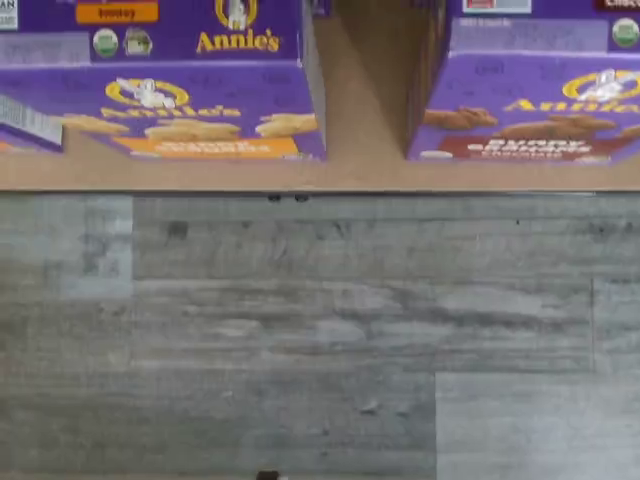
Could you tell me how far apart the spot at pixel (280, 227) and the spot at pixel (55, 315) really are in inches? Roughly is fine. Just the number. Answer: 8
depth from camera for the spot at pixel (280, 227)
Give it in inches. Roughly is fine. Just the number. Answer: 20
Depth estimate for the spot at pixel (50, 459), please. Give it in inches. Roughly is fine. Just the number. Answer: 20
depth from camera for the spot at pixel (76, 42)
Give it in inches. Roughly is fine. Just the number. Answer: 9
